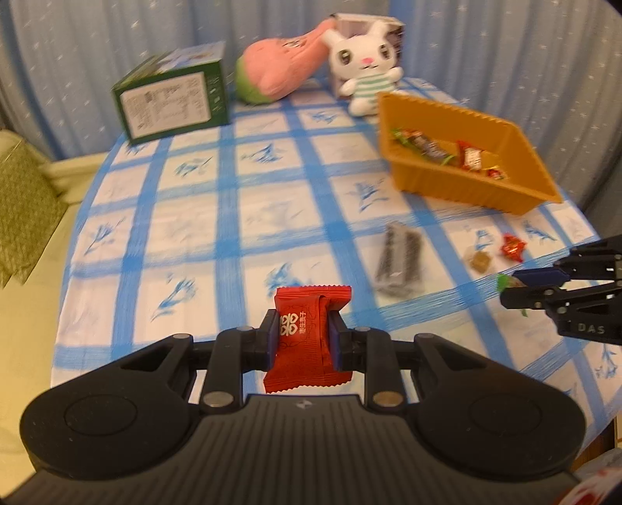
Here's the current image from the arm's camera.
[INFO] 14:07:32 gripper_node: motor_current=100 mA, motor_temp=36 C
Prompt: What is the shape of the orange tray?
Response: Rectangular, with raised sides.

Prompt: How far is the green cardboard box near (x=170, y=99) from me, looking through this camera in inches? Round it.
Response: 16in

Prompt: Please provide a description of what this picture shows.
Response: A black robotic gripper holds a small red packet over a table with a blue and white checked cloth, on which there are plush toys, a green box, an orange tray and several small wrapped items, while a second gripper is visible at the right.

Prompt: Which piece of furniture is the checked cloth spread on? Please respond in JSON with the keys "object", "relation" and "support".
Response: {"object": "checked cloth", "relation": "on", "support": "table"}

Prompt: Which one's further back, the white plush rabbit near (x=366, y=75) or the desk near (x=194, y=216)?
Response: The white plush rabbit

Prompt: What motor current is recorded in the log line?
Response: 100 mA

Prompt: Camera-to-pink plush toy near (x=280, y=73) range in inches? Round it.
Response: 18in

